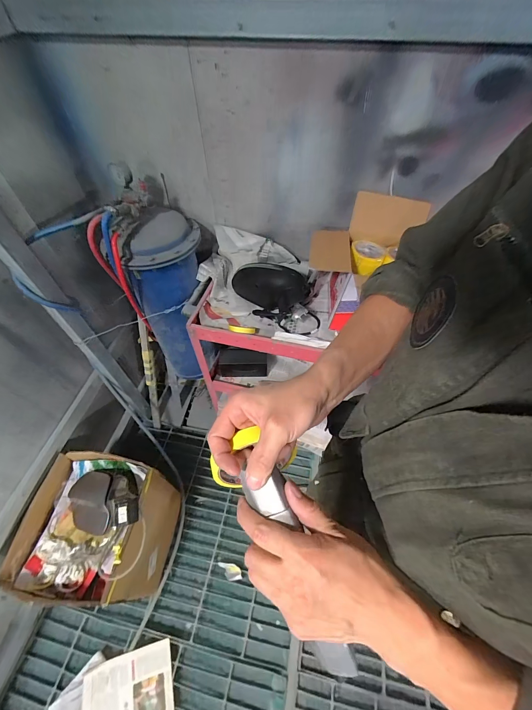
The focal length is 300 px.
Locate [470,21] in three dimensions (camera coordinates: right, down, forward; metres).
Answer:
(0.391, -0.637, 0.566)

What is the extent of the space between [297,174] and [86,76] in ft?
1.99

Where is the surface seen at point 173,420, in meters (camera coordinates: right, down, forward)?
(-0.457, 0.324, 1.460)

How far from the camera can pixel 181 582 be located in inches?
44.45

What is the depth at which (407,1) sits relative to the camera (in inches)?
21.99

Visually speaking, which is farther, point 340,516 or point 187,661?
point 187,661

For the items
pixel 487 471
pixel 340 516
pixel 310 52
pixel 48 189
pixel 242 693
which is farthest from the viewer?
pixel 242 693

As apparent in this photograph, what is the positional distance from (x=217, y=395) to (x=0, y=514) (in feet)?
2.33

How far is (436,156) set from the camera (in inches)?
28.93

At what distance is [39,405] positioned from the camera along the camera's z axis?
3.022 ft

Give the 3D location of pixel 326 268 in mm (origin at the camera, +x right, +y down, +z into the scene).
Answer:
(152, -216, 742)

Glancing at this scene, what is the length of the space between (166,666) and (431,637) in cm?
120.2

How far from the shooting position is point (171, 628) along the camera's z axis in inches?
41.40

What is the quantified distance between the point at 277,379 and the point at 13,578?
3.177 feet

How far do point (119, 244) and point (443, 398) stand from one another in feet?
2.82

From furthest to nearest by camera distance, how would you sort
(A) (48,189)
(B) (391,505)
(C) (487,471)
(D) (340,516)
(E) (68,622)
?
(E) (68,622) → (A) (48,189) → (D) (340,516) → (B) (391,505) → (C) (487,471)

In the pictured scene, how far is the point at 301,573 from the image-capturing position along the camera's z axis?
227 mm

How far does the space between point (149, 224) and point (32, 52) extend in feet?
1.50

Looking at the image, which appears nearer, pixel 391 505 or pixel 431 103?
pixel 391 505

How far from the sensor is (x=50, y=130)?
83.3cm

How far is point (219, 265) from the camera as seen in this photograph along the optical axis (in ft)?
3.29

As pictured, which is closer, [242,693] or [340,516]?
[340,516]

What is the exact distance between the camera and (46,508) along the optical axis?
92.7cm
